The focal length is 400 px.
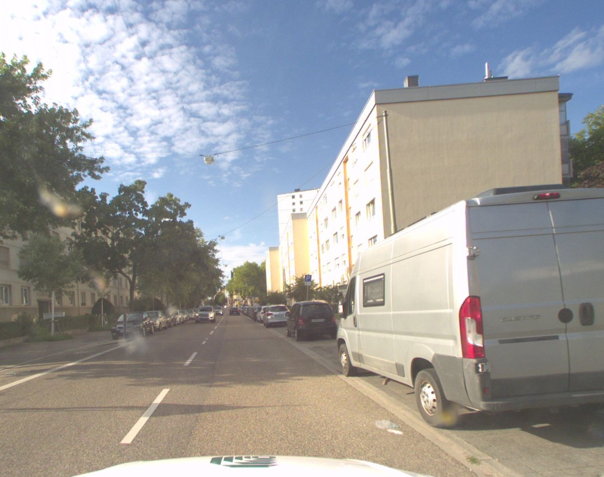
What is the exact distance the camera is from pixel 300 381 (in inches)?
300

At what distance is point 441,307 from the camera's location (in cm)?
459

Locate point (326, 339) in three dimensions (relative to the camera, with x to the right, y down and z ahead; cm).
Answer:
(97, 403, 1616)

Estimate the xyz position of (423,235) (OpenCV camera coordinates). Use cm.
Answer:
(140, -1, 509)

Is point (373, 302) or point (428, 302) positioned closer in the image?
point (428, 302)

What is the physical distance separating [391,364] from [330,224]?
44.0m

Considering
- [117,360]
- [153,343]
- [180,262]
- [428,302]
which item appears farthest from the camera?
[180,262]

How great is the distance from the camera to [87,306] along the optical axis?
46.0 metres

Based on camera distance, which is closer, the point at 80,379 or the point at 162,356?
the point at 80,379

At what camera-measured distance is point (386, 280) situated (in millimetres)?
5942

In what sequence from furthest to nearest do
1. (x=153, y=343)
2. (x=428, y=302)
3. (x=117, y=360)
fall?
(x=153, y=343) > (x=117, y=360) > (x=428, y=302)

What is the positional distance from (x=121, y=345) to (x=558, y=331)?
50.5 ft

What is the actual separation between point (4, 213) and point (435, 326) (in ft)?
35.8

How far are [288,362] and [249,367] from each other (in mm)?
1196

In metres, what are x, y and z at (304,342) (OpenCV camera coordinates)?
(0.07, 3.92, 15.04)

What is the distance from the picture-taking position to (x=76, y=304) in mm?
42370

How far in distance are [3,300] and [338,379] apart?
105ft

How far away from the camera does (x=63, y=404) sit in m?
5.52

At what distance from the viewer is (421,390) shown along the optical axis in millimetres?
5009

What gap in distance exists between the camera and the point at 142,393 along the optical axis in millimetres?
6407

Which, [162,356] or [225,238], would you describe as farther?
[225,238]

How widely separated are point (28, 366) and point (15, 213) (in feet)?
14.4

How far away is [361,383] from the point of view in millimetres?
7322
